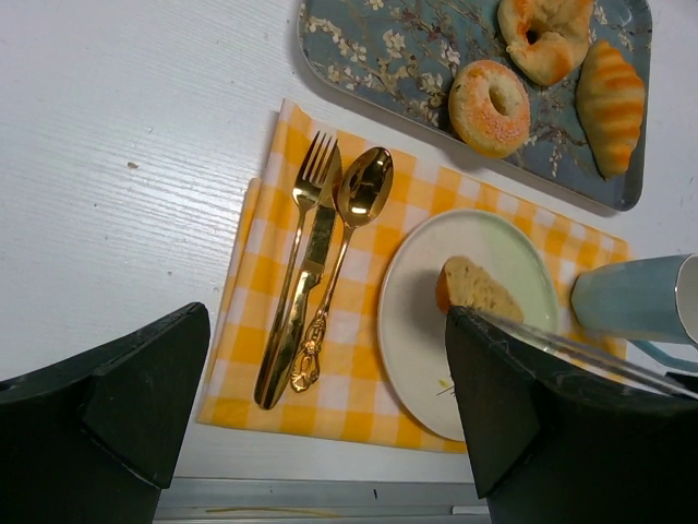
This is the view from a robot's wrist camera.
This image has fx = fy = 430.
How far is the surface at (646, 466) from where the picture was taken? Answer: 5.6 cm
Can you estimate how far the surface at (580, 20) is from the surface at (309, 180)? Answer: 34.2 cm
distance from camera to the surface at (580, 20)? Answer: 43.5 cm
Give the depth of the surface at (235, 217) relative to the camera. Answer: 32.4 cm
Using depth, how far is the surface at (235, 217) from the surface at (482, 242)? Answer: 23.3 cm
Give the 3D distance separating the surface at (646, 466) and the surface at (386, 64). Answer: 39.1 cm
